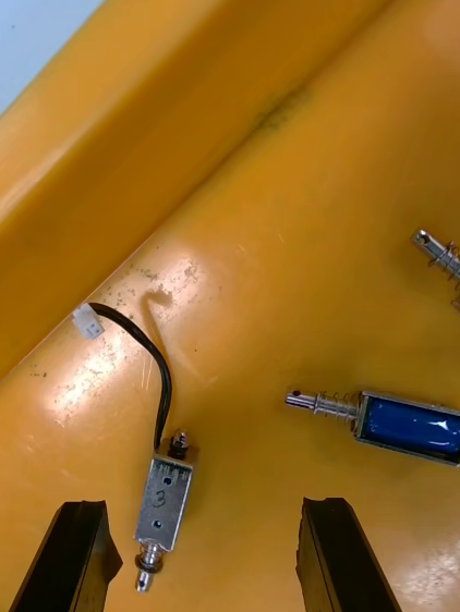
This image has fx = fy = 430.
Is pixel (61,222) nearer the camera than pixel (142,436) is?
Yep.
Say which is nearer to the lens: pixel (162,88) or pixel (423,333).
Pixel (162,88).
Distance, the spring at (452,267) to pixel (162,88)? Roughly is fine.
9 cm.
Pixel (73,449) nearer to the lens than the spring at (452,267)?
Nope.
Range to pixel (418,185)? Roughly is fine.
13 cm.
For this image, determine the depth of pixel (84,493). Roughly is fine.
15 cm.
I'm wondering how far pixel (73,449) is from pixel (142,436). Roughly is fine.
3 cm.
